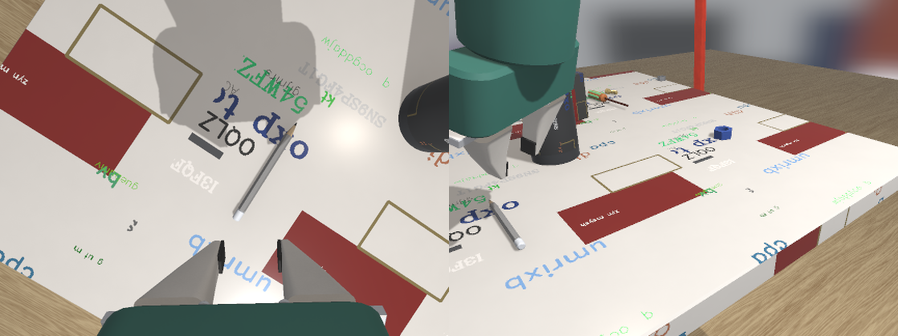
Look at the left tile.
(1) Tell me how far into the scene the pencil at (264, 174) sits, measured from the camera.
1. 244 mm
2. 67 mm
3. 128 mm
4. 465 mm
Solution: 1.
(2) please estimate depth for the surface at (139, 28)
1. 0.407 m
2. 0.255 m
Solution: 2.
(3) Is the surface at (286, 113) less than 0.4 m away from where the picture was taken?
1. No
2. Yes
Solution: 2.
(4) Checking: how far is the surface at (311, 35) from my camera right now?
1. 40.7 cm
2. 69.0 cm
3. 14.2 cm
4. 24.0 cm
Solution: 4.
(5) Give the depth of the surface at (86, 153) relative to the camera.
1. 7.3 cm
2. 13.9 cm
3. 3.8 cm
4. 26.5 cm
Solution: 4.
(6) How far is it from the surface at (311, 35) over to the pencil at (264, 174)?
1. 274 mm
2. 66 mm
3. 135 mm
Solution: 3.
